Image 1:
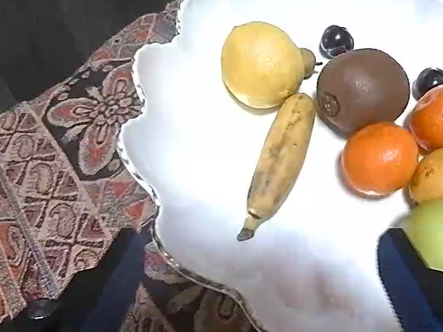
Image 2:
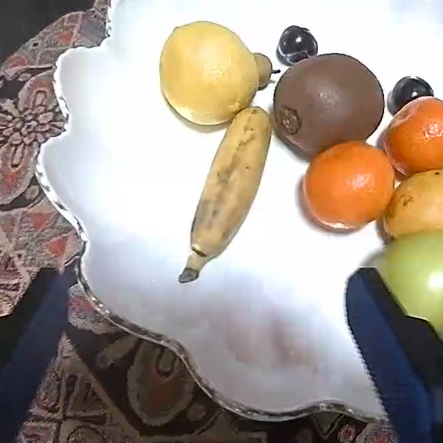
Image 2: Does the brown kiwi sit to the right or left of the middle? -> Right.
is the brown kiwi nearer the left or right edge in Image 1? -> Right.
